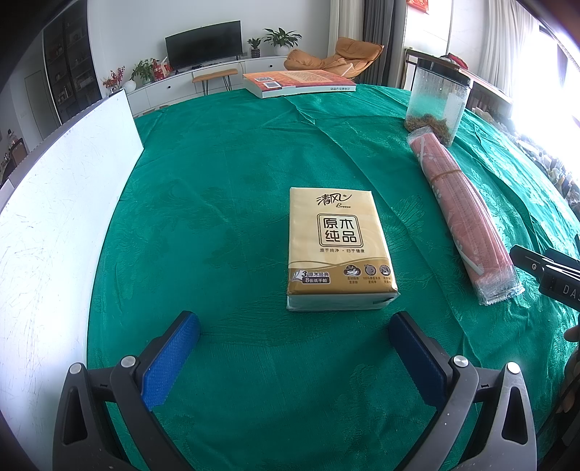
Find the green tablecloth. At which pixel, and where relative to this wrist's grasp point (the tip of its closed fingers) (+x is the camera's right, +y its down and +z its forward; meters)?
(225, 174), offset (-0.061, -0.103, 0.057)

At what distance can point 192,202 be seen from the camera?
0.544ft

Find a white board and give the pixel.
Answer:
[61,202]

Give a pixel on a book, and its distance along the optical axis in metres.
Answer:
(297,82), 0.336 metres

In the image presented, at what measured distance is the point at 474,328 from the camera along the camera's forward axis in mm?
100

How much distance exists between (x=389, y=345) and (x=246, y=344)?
7.4cm

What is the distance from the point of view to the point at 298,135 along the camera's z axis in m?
0.23

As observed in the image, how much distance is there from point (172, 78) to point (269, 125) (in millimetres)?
2646

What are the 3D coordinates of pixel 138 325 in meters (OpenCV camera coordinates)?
(-0.093, 0.046, 0.105)

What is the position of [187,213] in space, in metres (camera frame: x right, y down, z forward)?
(-0.082, -0.028, 0.159)

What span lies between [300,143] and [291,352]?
0.20m

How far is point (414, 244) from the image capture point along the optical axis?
14.0 centimetres

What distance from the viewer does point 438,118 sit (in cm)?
21.5

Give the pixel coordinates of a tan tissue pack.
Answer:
(339, 249)

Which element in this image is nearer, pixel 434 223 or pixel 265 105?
pixel 434 223

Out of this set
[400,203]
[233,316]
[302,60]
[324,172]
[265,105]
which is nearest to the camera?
[233,316]

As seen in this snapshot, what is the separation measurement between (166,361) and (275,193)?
0.451 ft

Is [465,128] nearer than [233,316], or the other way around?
[233,316]

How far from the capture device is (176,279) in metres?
0.12

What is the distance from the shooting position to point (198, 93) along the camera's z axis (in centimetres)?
193.8

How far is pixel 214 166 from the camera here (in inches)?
7.74
